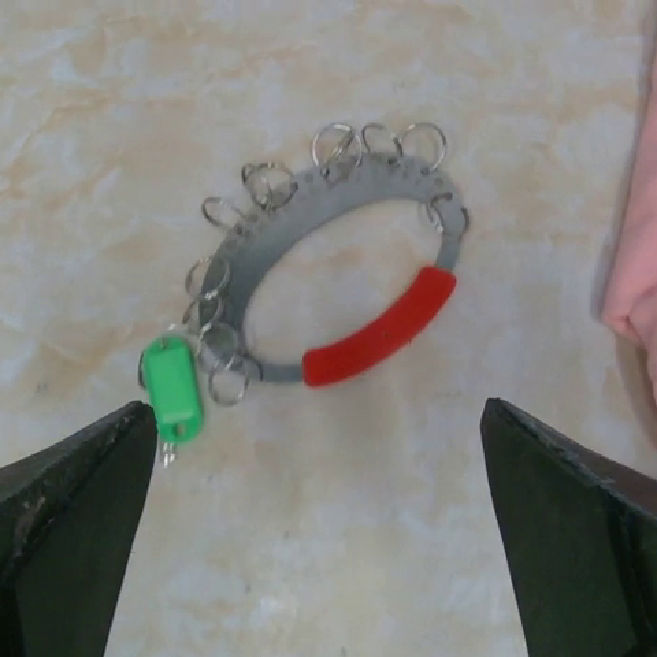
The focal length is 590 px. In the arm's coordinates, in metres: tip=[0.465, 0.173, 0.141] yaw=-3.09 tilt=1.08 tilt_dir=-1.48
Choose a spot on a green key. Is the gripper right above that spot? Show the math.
Green key: at (167, 372)
Going straight down, the gripper lands at: (342, 435)
Offset right in the image ~ -0.078 m
Offset up in the image ~ 0.026 m
Image right, in the arm's axes = (cos(yaw), sin(yaw)) = (cos(-3.09), sin(-3.09)) = (-0.999, -0.052)
Image up, in the arm's axes = (-sin(yaw), cos(yaw)) = (0.052, -0.999)
Move = offset right * image right + offset up * image up = -0.078 * (-0.999, -0.052) + 0.026 * (0.052, -0.999) = (0.079, -0.022) m
New position = tip + move = (0.465, 0.173) + (0.079, -0.022) = (0.544, 0.151) m
Distance to move = sqrt(0.079**2 + (-0.022)**2) = 0.082 m
Lined up (within 0.02 m)? 0.082 >= 0.02, so no
